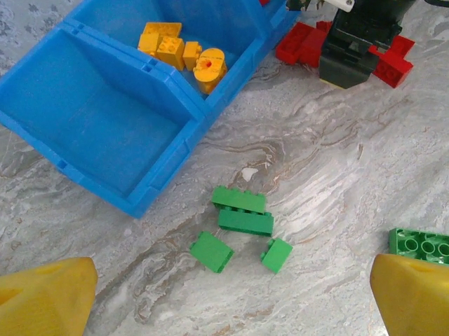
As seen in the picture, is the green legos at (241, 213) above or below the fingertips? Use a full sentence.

In the picture, the green legos at (241, 213) is above the fingertips.

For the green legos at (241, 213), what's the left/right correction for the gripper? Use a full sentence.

To line the gripper up with the green legos at (241, 213), it needs to move 12 mm right.

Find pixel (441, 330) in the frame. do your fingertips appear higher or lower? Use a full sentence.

In the frame, the fingertips appear higher than pixel (441, 330).

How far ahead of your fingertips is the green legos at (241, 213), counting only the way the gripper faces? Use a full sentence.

Moving straight along its axis, the tool tip reaches the level of the green legos at (241, 213) after 198 mm.

